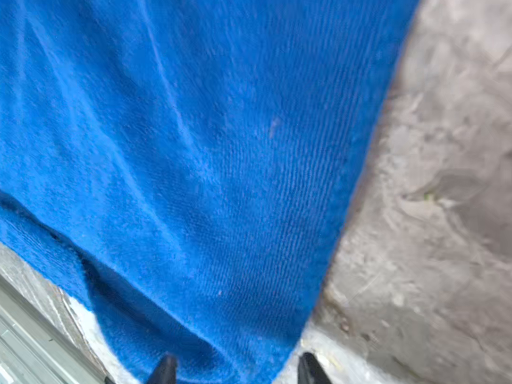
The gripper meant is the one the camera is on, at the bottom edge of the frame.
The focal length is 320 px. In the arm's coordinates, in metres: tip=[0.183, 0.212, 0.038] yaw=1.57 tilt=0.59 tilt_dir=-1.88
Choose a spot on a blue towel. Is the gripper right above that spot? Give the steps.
Blue towel: at (162, 61)
Going straight down, the gripper lands at: (267, 327)
Error right in the image: about -0.029 m
Error up in the image: about 0.082 m
Image right, in the arm's axes = (cos(yaw), sin(yaw)) = (cos(1.57), sin(1.57)) = (0.001, 1.000)
Image up, in the arm's axes = (-sin(yaw), cos(yaw)) = (-1.000, 0.001)
Move = error right * image right + error up * image up = -0.029 * (0.001, 1.000) + 0.082 * (-1.000, 0.001) = (-0.082, -0.029) m
Target = tip + move = (0.183, 0.212) + (-0.082, -0.029) = (0.101, 0.183) m
Distance to move = sqrt((-0.082)^2 + (-0.029)^2) = 0.087 m
Lined up (within 0.02 m)? 0.087 >= 0.02, so no
